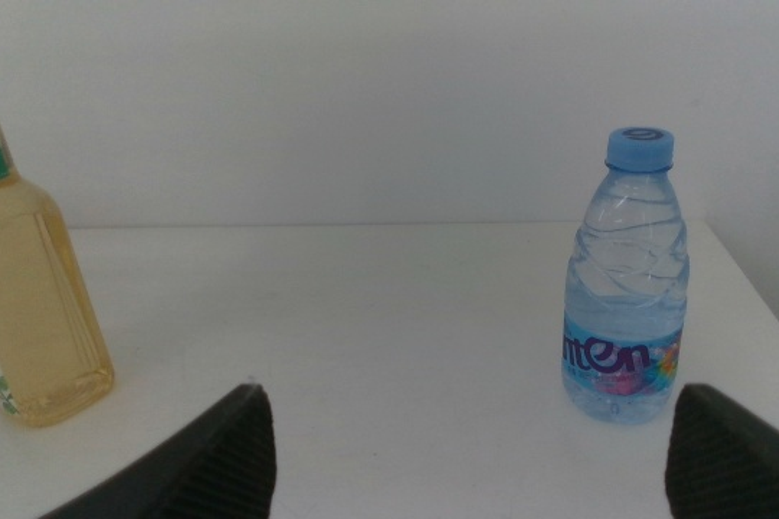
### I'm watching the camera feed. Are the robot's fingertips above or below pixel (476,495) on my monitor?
Above

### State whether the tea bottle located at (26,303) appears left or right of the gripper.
Left

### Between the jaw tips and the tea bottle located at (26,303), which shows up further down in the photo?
The jaw tips

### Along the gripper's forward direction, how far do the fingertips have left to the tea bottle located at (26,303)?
~9.1 inches

